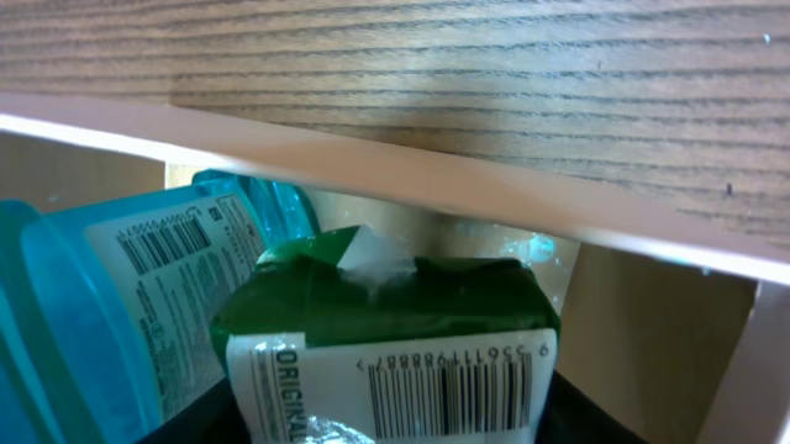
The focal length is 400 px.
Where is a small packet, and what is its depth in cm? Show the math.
Pixel: (385, 347)
Edges: (211, 334), (557, 334)
Size in the image = 557 - 211 = 346 px
Physical size ≈ 5.5 cm
Depth = focal length × physical size / size in the image = 400 × 5.5 / 346 = 6.4 cm
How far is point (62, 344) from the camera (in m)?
0.07
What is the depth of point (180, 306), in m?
0.10
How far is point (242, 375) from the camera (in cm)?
6.4
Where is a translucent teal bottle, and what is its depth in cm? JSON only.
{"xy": [125, 269], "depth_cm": 8.8}
